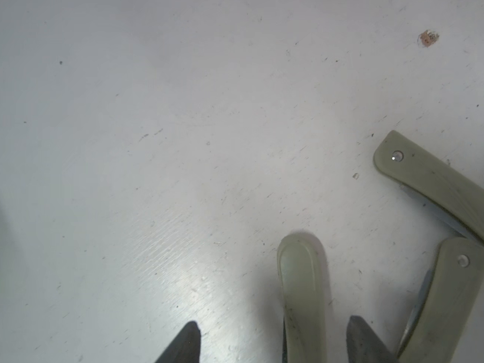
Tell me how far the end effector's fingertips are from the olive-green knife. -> around 0.039 m
